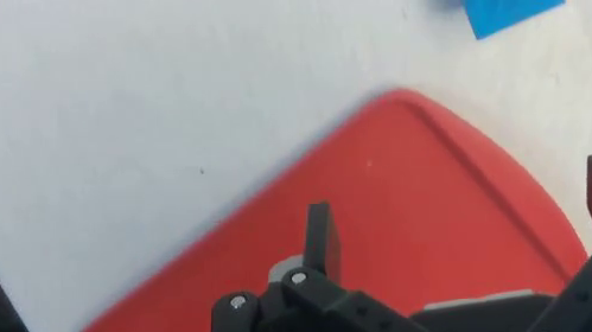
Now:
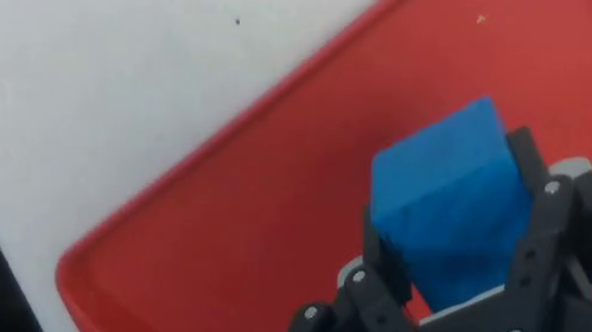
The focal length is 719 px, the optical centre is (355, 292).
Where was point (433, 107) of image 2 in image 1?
[344, 217]
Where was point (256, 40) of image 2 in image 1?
[217, 182]
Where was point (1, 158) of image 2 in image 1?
[30, 268]
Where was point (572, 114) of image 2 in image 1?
[438, 215]
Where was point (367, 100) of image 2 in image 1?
[298, 215]
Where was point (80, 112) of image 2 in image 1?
[90, 234]
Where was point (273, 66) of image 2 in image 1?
[230, 197]
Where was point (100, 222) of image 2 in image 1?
[107, 305]
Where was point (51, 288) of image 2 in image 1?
out of view
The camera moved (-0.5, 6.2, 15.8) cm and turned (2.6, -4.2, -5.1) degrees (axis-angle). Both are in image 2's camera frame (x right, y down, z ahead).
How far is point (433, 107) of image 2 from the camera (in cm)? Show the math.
Match in image 1: (344, 217)
Lens distortion: small
With the camera's turn undone = (344, 217) rotated by (-2.6, 4.2, 5.1) degrees = (402, 251)
Shift in y = 251 − 107 = 144 px
Pixels from centre = 251 − 292 = -41 px
Depth = (focal length × move down − pixels from centre × move ahead) / shift = (719 × 6.2 − (-41) × 15.8) / 144 = (4457.8 − (-647.8)) / 144 = 5105.6 / 144 = 35.5 cm
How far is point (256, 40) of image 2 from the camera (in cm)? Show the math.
Match in image 1: (217, 182)
Lens distortion: small
With the camera's turn undone = (217, 182) rotated by (-2.6, 4.2, 5.1) degrees = (280, 207)
Shift in y = 207 − 40 = 167 px
Pixels from centre = 207 − 292 = -85 px
Depth = (focal length × move down − pixels from centre × move ahead) / shift = (719 × 6.2 − (-85) × 15.8) / 167 = (4457.8 − (-1343)) / 167 = 5800.8 / 167 = 34.7 cm
